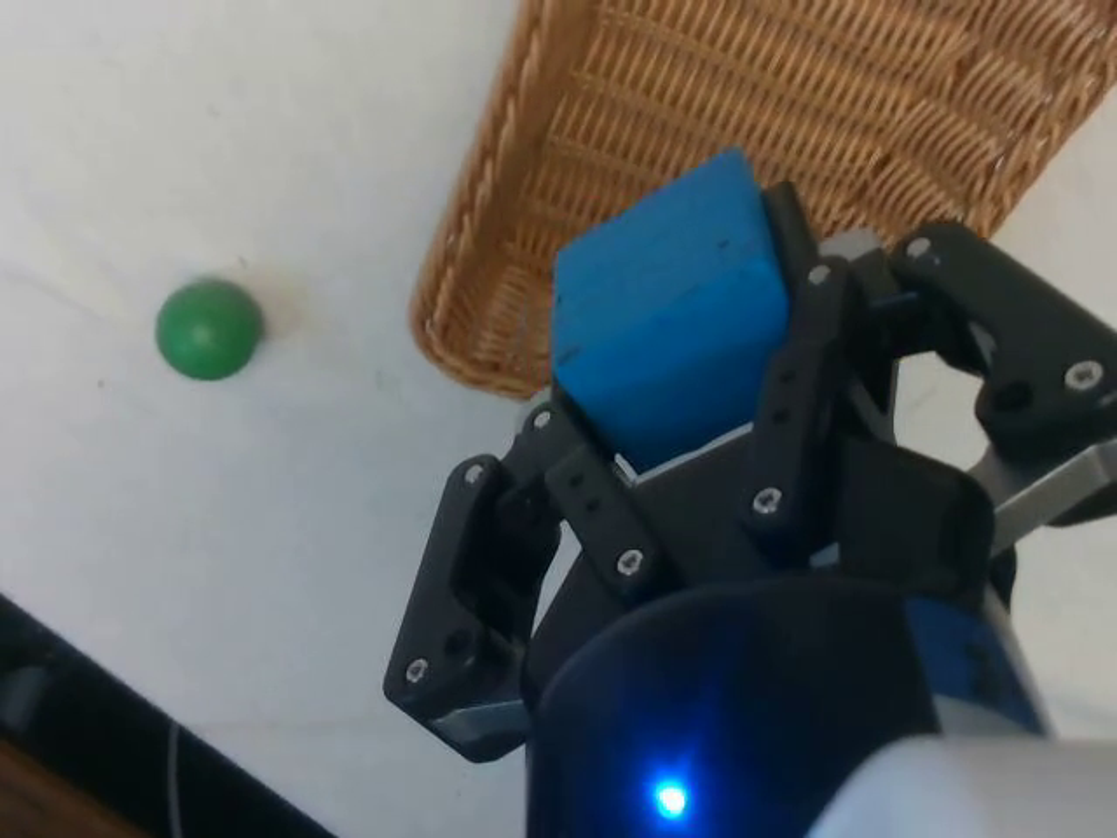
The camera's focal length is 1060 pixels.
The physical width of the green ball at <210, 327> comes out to 4.7 cm.
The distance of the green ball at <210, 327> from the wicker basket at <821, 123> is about 26.8 cm.
